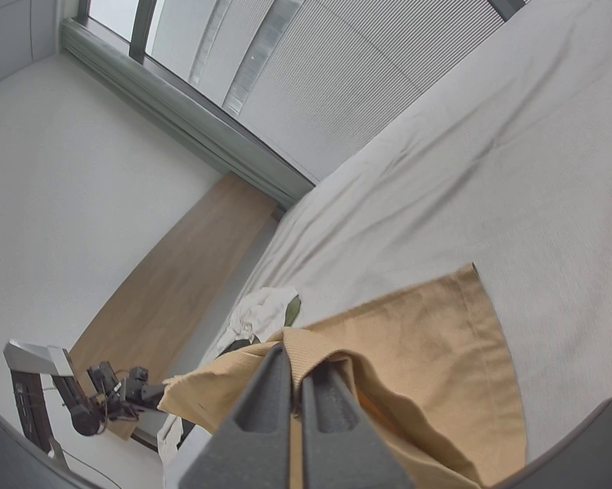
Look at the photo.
> Give the depth of the point at [107, 246] relative to the camera. In inches, please. Reply in plain English.
Looks like 34.7 inches.
> Distance of the point at [389, 368] from the lens (inches)? Reply in plain English.
I'd estimate 9.3 inches.
> Work out how far the point at [365, 258] is from the camera's viewpoint. In inches, please. Reply in plain English.
Somewhere near 16.7 inches.
> dist the point at [151, 169] to the point at [211, 237] (inches)? Reply in plain English.
Straight line: 23.3 inches.
